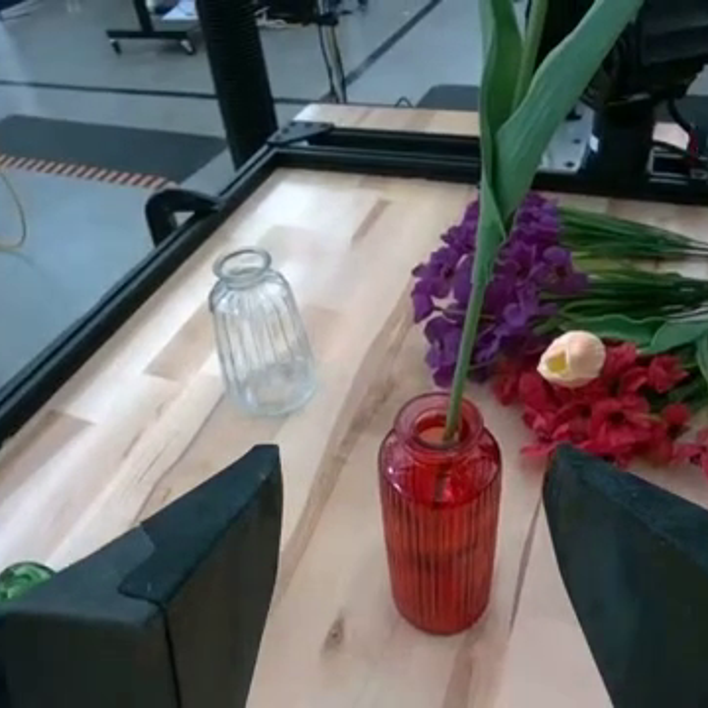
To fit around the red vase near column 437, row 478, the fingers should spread 48 mm.
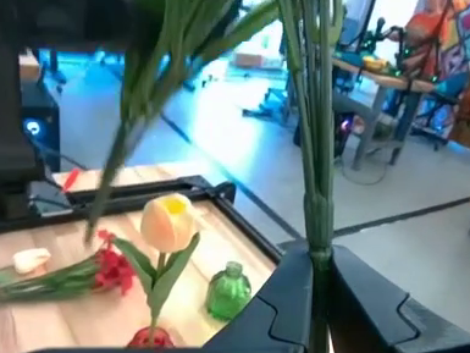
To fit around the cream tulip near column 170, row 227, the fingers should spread 35 mm.
